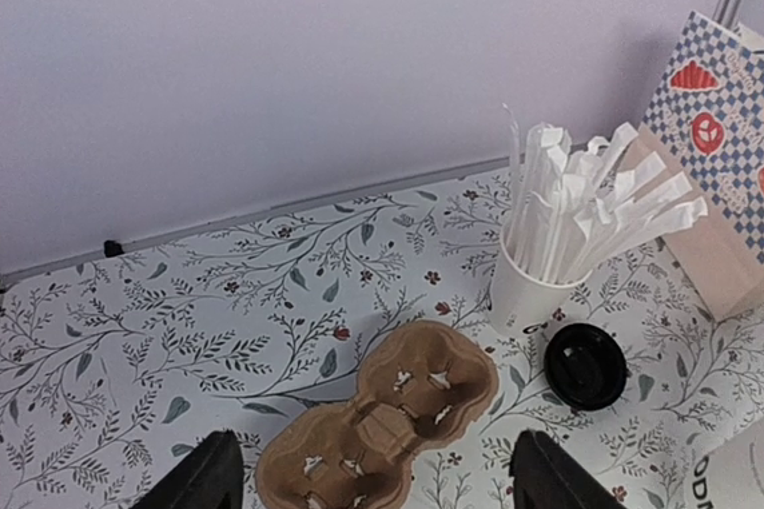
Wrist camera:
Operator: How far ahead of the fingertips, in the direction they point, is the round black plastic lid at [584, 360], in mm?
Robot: approx. 253 mm
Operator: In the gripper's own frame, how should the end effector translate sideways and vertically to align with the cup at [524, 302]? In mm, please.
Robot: 126 mm to the right, 134 mm down
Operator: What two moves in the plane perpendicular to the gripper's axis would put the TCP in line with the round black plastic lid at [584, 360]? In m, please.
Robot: 0.208 m to the right, 0.212 m down
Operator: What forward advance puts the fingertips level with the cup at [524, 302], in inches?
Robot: approx. 9.8 in
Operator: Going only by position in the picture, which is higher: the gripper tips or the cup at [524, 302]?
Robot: the cup at [524, 302]
